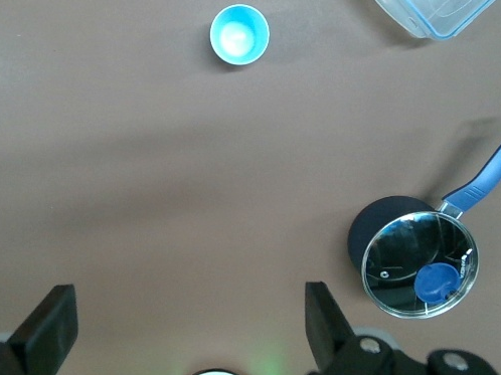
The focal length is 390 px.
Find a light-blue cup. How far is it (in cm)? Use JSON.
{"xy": [240, 28], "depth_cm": 57.2}
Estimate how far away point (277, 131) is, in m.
0.611
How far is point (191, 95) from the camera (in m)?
0.604
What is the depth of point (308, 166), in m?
0.621
